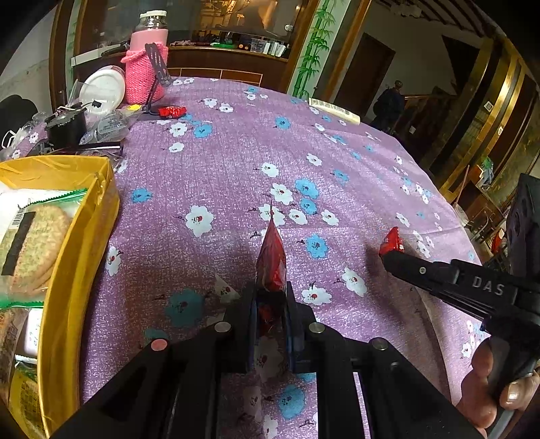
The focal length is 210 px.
distance from camera to the pink knitted jar cover at (143, 78) (meters)	0.225
measured depth of the spot at pixel (353, 70) (meters)	3.029
the pink knitted jar cover at (143, 78)–the spot at pixel (260, 389) distance (meters)	0.419
the spot at pixel (371, 115) camera depth (meters)	3.447
depth at the spot at pixel (92, 248) (meters)	0.091
